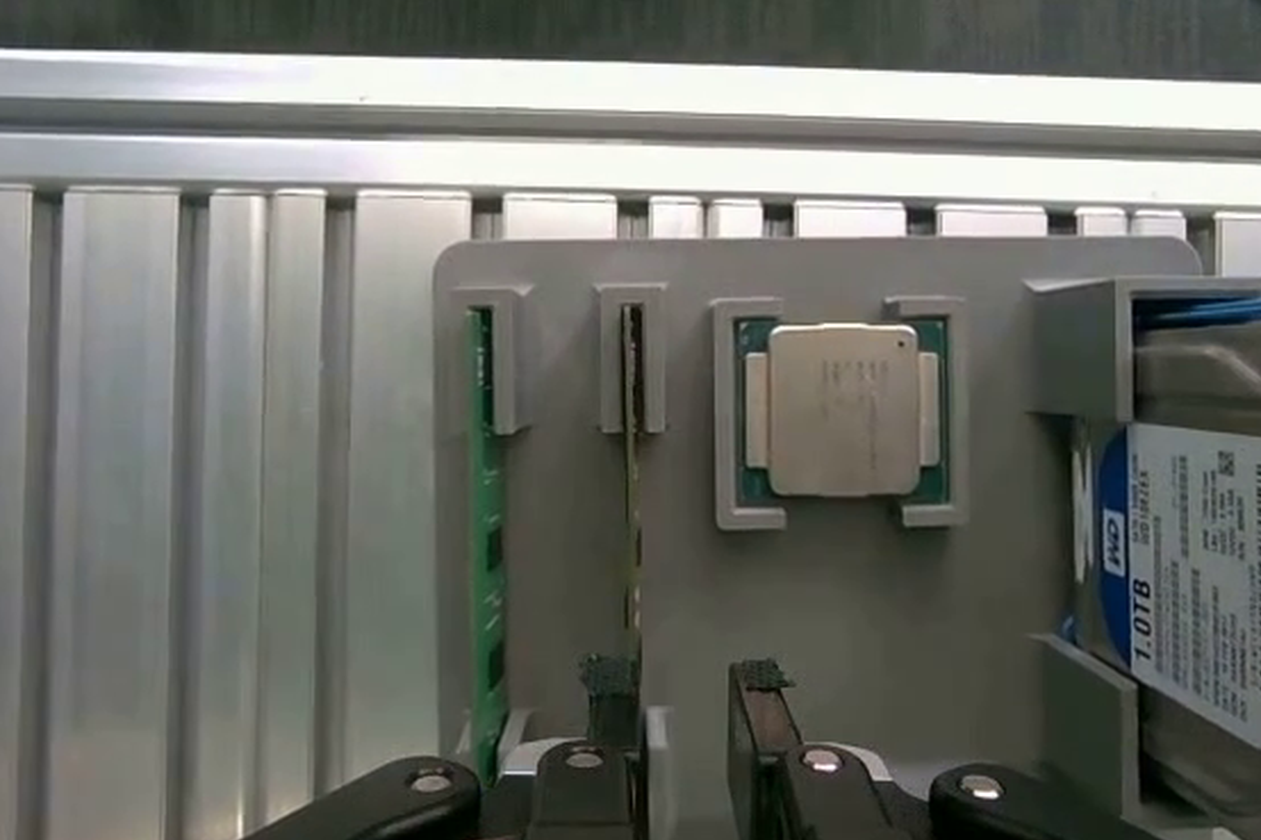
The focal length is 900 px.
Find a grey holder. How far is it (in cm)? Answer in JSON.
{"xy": [825, 618], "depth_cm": 23.8}
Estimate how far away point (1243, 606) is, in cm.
17.1
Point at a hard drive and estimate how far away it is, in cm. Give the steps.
Location: (1234, 572)
Endpoints: (1222, 326), (1222, 822)
Size in the image = 822 - 326 = 496 px
Real size: about 10.0 cm
Distance from the camera = focal length * real size / size in the image = 900 * 10.0 / 496 = 18.1 cm
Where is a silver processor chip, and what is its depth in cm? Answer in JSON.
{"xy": [836, 413], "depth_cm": 22.5}
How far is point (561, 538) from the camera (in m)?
0.235
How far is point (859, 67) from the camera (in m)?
1.104
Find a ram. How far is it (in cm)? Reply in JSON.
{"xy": [636, 481], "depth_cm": 23.4}
